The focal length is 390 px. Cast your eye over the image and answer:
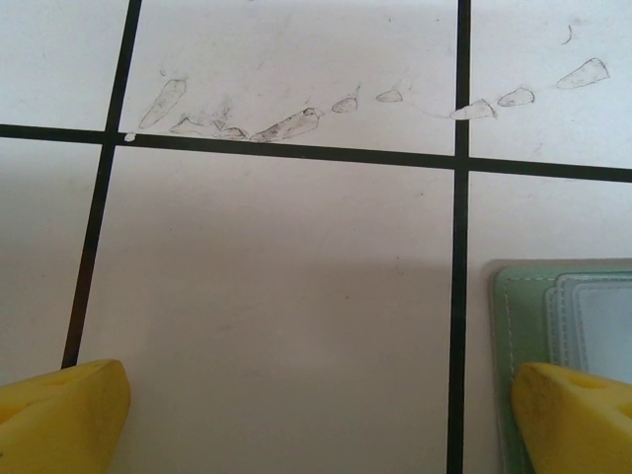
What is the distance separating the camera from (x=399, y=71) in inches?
4.44

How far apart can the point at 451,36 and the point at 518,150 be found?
0.130 feet

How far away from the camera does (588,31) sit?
11.4 cm

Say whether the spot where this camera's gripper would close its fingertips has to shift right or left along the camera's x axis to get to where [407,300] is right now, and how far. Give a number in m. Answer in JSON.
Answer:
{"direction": "right", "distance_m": 0.023}

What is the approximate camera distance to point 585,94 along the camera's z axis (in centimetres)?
11.0

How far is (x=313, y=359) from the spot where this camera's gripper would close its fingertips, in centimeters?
0.7

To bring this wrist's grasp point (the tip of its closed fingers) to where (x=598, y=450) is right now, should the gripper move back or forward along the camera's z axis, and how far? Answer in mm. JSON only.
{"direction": "back", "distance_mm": 26}

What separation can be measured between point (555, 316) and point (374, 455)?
0.058m

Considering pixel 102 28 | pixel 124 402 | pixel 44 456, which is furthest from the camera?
pixel 102 28

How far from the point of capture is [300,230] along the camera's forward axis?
4.15 inches

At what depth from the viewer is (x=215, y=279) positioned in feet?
0.341

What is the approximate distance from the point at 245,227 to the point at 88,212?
0.044 metres

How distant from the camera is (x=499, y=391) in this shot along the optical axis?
9.7 centimetres

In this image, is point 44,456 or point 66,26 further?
point 66,26

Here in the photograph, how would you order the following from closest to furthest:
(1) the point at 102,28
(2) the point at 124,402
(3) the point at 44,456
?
(3) the point at 44,456 → (2) the point at 124,402 → (1) the point at 102,28

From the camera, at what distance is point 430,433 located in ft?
0.315

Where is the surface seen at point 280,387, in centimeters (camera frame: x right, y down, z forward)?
(-0.8, 3.8, 9.9)

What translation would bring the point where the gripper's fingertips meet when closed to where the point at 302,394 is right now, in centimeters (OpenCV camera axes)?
(-0.4, 0.5, 0.5)

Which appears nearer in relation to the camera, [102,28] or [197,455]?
[197,455]

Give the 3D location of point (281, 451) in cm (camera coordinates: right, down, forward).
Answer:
(-0.8, 5.3, 9.6)

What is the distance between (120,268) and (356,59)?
0.089 meters

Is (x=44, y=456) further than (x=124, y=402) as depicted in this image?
No

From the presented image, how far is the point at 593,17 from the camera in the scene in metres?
0.114

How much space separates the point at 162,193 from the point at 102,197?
1.7cm

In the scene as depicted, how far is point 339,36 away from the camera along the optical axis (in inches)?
4.54

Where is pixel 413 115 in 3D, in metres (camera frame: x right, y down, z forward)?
(0.028, -0.035, 0.110)

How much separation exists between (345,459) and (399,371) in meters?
0.025
